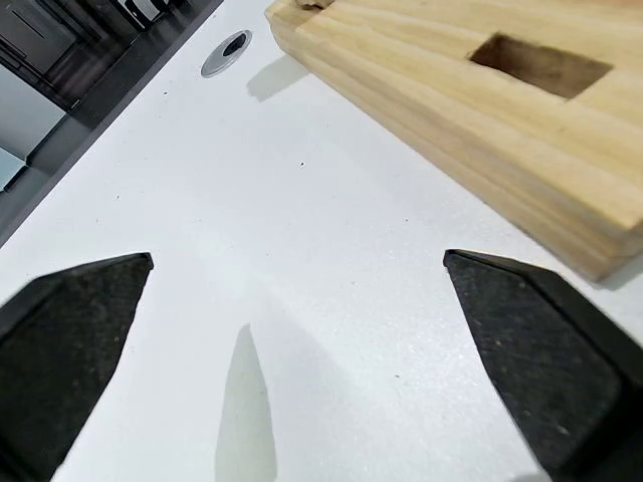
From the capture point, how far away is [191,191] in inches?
8.95

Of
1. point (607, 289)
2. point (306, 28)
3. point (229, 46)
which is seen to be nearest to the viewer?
point (607, 289)

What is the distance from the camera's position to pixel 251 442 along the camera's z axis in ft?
0.363

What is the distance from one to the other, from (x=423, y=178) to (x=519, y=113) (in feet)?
0.139

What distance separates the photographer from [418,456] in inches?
3.40

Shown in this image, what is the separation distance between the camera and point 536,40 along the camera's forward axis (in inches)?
4.20

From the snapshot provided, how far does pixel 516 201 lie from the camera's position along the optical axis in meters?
0.099

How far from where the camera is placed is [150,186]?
26.2 centimetres

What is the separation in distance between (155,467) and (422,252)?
13.8 cm

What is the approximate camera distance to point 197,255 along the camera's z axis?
0.598 ft

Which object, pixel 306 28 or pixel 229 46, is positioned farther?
pixel 229 46

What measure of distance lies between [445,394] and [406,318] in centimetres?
2.6

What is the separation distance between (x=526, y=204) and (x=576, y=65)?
1.96 inches

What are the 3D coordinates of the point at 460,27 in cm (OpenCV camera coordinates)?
(5.9, -9.6, 12.8)

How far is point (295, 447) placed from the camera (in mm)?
103

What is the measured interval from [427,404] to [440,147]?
0.095 meters

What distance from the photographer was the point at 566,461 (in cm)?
5.5

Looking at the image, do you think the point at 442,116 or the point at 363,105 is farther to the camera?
the point at 363,105

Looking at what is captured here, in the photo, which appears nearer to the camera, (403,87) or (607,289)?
(607,289)

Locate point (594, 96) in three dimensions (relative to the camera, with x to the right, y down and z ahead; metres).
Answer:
(0.078, -0.046, 0.086)

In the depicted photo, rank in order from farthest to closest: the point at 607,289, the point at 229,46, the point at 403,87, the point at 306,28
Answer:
the point at 229,46 → the point at 306,28 → the point at 403,87 → the point at 607,289

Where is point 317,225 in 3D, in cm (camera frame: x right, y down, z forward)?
(-0.2, -1.5, 14.9)

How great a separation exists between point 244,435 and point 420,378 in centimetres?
6.8
